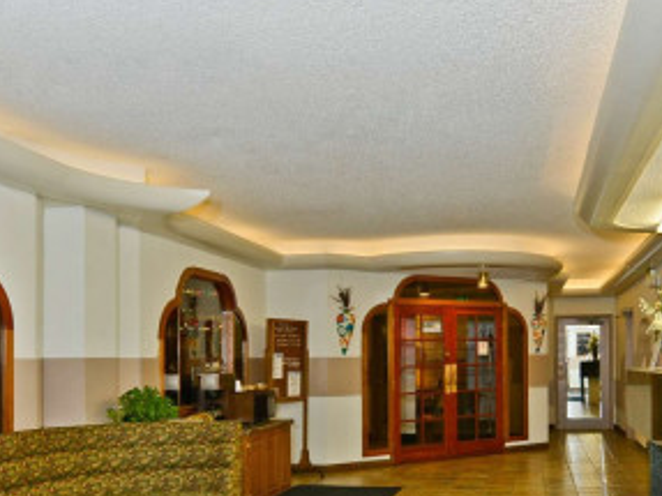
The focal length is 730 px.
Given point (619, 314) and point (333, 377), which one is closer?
point (333, 377)

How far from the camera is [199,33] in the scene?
11.6ft

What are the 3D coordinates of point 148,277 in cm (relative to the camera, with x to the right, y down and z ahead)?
(-164, 34, 697)

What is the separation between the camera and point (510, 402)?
1092cm

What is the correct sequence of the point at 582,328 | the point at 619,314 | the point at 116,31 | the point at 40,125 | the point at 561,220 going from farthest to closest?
the point at 582,328
the point at 619,314
the point at 561,220
the point at 40,125
the point at 116,31

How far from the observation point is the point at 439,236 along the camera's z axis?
29.5 ft

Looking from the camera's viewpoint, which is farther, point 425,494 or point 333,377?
point 333,377

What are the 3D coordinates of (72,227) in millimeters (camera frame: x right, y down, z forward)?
(-1921, -97, 5861)

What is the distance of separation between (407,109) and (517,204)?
8.98 feet

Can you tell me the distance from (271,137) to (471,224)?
3.50 meters

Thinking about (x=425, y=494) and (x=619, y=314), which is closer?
(x=425, y=494)

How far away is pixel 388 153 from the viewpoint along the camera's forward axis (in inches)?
208

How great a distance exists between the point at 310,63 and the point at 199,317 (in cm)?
478

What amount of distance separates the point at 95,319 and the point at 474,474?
524cm

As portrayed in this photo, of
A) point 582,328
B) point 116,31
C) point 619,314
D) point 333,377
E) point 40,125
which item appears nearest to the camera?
point 116,31

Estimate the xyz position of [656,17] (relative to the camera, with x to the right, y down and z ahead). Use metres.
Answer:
(1.16, -0.79, 2.65)

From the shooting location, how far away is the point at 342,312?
391 inches

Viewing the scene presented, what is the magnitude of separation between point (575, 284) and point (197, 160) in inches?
349

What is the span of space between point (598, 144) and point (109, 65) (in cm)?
268

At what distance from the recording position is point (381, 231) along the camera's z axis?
332 inches

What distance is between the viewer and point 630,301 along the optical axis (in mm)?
11742

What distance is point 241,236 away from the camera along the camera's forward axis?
807 cm

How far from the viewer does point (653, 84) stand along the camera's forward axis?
10.3 feet
